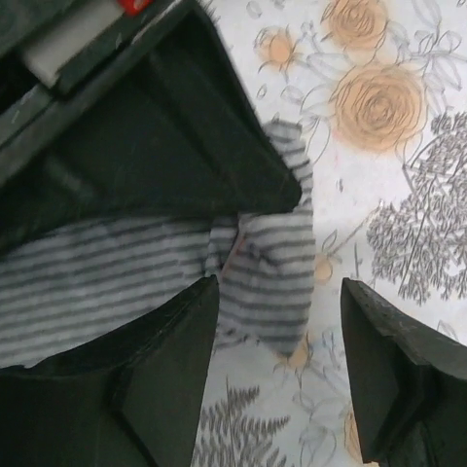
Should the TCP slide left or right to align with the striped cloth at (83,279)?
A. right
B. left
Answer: B
